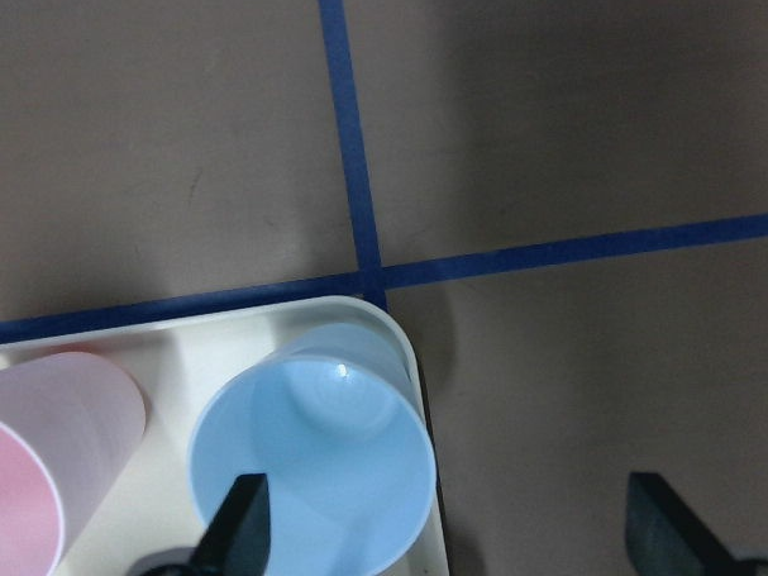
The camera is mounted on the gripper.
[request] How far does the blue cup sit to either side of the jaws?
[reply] Left 5.1 centimeters
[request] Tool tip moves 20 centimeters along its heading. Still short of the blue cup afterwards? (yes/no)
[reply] No
